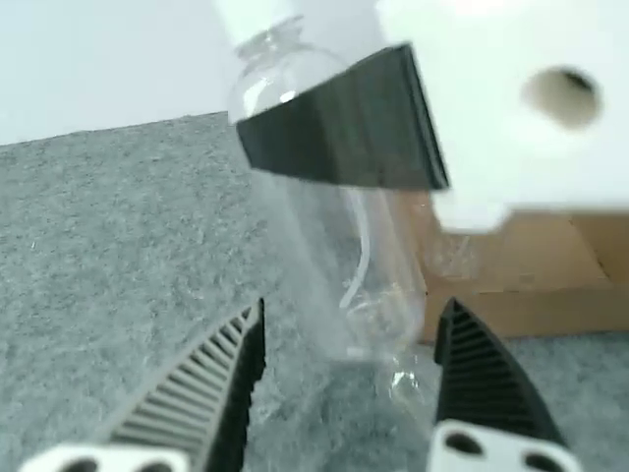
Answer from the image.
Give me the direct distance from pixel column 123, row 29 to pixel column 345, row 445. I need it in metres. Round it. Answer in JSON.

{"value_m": 0.38}

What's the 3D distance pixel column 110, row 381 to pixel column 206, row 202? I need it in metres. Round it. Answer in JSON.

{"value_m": 0.16}

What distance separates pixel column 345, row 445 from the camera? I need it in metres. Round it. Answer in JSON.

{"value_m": 0.23}

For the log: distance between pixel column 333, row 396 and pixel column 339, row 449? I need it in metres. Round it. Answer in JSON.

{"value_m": 0.03}

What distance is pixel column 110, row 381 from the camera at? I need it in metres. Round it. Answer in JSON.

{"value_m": 0.26}

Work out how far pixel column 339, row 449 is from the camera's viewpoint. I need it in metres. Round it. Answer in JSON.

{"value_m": 0.23}

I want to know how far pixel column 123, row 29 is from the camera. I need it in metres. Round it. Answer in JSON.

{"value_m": 0.40}

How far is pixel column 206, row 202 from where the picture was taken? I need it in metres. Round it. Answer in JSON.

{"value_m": 0.37}

